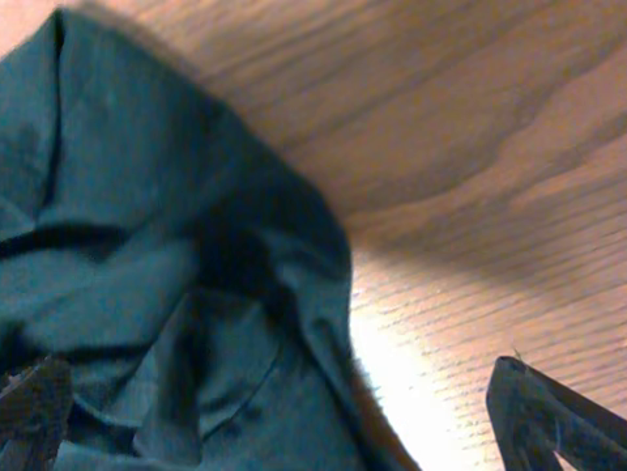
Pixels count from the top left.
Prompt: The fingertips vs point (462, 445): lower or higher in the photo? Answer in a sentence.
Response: The fingertips are higher in the photo.

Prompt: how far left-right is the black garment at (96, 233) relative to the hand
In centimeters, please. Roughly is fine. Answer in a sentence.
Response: It's 7 cm left.

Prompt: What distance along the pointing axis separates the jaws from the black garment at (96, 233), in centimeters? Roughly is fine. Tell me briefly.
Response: 8 cm or so.

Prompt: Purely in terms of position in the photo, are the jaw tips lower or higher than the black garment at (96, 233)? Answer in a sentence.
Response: The jaw tips are lower in the photo.

